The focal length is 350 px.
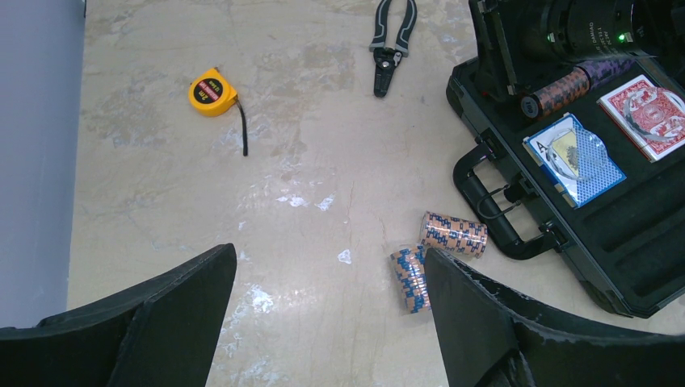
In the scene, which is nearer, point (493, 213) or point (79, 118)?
point (493, 213)

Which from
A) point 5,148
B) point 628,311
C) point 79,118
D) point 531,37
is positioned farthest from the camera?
point 79,118

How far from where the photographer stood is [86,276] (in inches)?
16.62

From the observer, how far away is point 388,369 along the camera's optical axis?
0.381 meters

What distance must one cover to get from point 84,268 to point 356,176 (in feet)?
1.166

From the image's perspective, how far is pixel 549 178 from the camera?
378 millimetres

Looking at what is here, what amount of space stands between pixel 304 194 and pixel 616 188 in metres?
0.352

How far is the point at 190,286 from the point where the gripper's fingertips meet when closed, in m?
0.060

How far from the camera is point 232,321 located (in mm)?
401

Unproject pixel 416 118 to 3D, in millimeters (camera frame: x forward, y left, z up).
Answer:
(465, -93, 102)

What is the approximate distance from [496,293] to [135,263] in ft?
1.477

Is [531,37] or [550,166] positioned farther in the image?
[550,166]

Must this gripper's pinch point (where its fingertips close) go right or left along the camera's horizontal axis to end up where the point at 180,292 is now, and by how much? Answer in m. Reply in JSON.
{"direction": "left", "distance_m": 0.040}

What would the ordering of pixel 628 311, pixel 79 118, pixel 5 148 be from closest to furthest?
pixel 628 311, pixel 5 148, pixel 79 118

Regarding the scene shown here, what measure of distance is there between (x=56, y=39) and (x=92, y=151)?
0.644ft

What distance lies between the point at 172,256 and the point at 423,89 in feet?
1.286

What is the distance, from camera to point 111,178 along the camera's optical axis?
457mm

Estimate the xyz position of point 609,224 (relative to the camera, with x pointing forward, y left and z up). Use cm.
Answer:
(38.4, -29.2, -3.3)

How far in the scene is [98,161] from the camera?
46.5 cm

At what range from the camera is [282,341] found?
1.290 feet

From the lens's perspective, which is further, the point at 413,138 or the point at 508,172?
the point at 413,138

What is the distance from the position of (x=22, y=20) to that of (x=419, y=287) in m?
0.612

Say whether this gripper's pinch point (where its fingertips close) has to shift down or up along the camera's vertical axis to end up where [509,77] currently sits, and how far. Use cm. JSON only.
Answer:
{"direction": "up", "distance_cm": 13.4}

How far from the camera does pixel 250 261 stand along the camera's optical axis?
42.0cm

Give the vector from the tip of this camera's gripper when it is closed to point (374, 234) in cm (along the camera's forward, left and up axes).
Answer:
(27.5, -4.1, -2.3)

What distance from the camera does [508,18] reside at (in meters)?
0.292

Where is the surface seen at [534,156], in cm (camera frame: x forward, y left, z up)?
(38.3, -20.7, 4.2)
